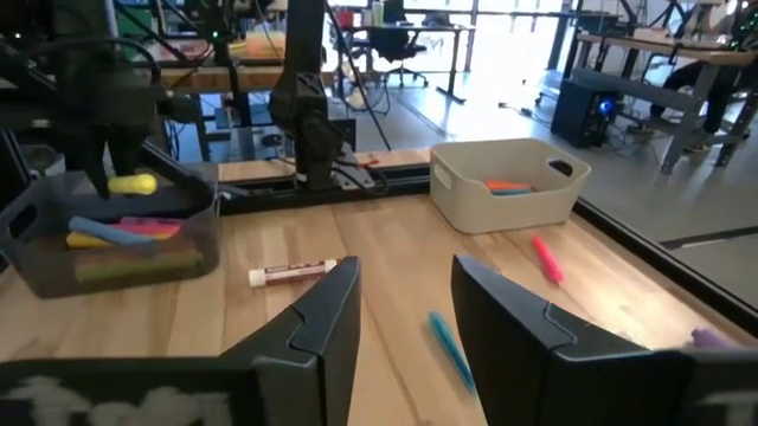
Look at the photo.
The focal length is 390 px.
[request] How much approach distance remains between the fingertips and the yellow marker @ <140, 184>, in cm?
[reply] 29.0 cm
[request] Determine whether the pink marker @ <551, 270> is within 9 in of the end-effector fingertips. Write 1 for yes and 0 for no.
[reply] 0
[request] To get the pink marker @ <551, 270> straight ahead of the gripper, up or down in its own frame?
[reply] down
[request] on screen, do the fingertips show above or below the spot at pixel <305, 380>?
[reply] above
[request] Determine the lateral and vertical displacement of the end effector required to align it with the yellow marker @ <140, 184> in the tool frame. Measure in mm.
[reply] left by 259 mm and down by 60 mm
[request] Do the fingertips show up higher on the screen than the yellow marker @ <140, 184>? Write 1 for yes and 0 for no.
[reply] 0
